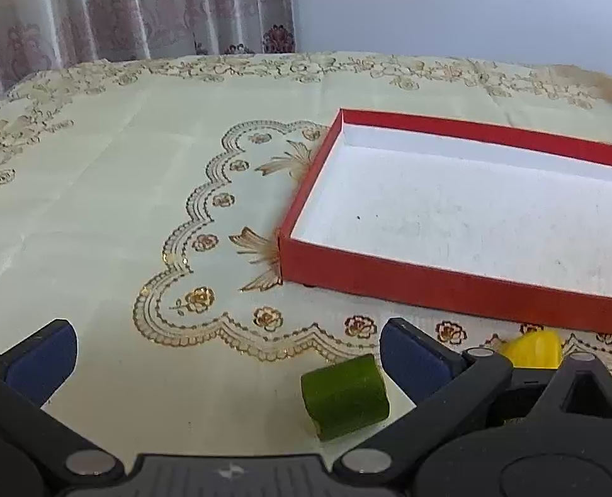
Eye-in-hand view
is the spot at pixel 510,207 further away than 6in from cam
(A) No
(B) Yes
B
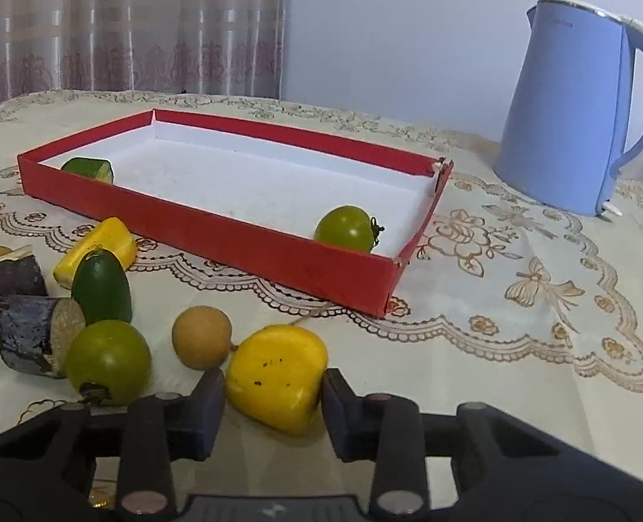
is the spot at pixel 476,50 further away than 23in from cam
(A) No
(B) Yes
B
